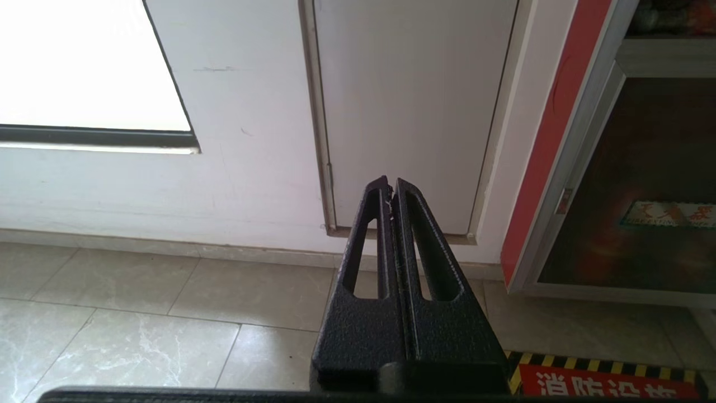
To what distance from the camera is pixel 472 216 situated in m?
1.32

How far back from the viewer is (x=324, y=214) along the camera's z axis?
4.472 feet

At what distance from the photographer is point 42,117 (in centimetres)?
135.0

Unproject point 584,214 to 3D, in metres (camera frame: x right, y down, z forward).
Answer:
(0.614, 0.029, 0.987)

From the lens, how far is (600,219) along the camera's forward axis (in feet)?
3.25

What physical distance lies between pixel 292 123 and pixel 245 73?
195mm

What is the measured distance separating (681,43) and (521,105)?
34.6 cm

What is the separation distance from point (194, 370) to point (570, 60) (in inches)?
56.85

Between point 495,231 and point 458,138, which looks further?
point 495,231

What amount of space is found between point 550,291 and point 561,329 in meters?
0.20

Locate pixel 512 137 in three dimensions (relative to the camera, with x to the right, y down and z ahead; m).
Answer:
(0.444, -0.191, 1.058)

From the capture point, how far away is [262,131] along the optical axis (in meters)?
1.16

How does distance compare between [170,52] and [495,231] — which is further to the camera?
[495,231]

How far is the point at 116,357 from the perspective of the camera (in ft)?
4.20

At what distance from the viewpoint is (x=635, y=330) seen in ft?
4.16

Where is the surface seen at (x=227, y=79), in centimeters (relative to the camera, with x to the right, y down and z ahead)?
(-38.7, -36.4, 106.6)

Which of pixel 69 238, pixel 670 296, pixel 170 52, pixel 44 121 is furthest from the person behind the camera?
pixel 69 238

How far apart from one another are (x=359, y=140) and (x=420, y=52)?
324 millimetres

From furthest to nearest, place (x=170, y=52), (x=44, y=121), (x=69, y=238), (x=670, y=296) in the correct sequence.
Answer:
(x=69, y=238) > (x=44, y=121) > (x=670, y=296) > (x=170, y=52)

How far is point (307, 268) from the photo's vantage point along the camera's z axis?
1.54 meters

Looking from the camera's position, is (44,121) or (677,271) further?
(44,121)

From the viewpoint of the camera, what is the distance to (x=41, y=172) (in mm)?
1434

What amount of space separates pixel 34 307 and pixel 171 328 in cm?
62.2
